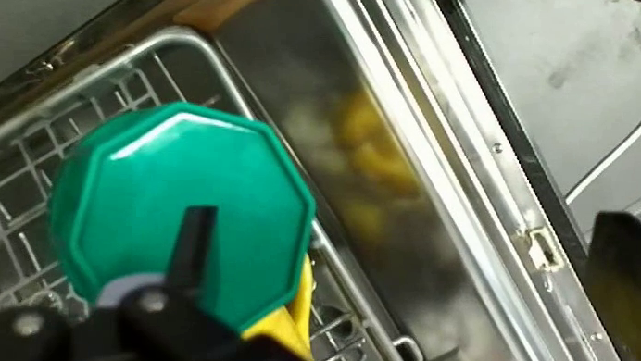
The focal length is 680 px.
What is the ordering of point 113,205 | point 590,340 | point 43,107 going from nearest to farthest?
point 113,205 < point 43,107 < point 590,340

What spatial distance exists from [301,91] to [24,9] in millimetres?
610

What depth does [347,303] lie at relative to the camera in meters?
0.488

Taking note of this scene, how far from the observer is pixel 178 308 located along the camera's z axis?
111mm

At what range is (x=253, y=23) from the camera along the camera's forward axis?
44.2 centimetres

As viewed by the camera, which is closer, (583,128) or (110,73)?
(110,73)

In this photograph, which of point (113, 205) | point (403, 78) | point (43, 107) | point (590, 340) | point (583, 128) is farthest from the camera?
point (583, 128)

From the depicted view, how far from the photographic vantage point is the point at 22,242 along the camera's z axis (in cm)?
27.5

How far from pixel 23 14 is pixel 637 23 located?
3.054ft

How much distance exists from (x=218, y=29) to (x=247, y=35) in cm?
2.2

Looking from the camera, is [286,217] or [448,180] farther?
[448,180]

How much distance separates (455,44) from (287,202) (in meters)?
0.293

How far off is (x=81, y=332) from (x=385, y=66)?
34.2 centimetres

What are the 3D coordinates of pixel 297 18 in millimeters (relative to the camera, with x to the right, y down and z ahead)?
(-15, -103, 428)

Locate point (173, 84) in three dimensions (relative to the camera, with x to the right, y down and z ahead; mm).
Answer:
(-62, -41, 284)

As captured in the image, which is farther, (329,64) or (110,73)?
(329,64)

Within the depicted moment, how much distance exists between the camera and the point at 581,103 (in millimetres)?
1119

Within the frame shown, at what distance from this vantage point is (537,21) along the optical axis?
3.526 ft

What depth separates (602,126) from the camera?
113.5 cm

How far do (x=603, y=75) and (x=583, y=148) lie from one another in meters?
0.121

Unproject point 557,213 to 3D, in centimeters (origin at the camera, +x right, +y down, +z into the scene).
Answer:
(16.8, 2.3, 49.7)

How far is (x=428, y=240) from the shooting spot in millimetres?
496

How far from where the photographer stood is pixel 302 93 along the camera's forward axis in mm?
471
